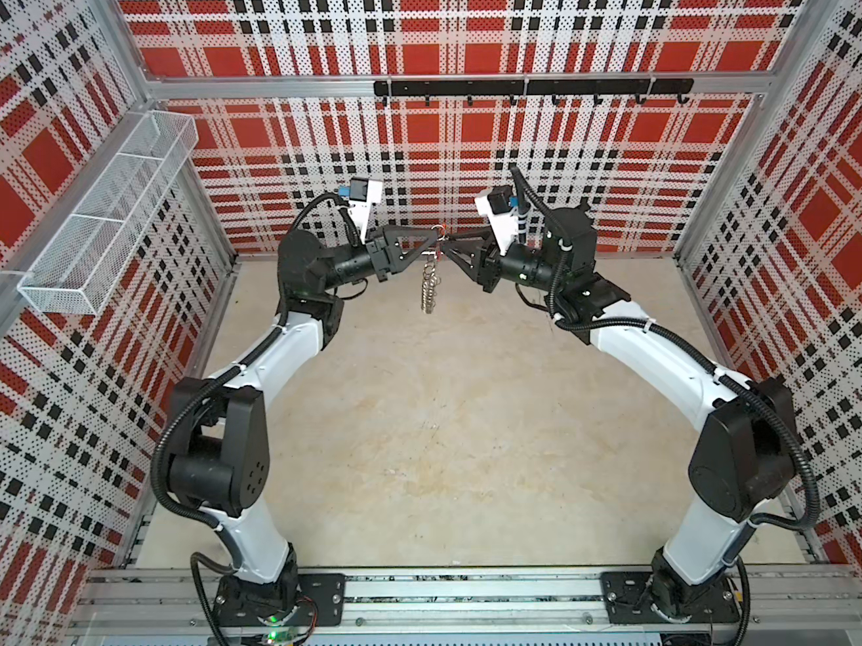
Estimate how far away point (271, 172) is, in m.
1.105
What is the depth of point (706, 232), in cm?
117.9
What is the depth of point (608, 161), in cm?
109.4
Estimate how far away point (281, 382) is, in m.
0.594
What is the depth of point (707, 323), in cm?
116.9
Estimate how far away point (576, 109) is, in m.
0.992
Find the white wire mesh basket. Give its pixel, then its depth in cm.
(166, 138), 93.7 cm
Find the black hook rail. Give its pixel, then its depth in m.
(471, 88), 0.910 m
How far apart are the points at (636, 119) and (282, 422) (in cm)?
95.5
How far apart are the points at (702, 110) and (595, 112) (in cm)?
21.5
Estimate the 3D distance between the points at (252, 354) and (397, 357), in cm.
52.3
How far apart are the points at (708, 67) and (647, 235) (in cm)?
42.8
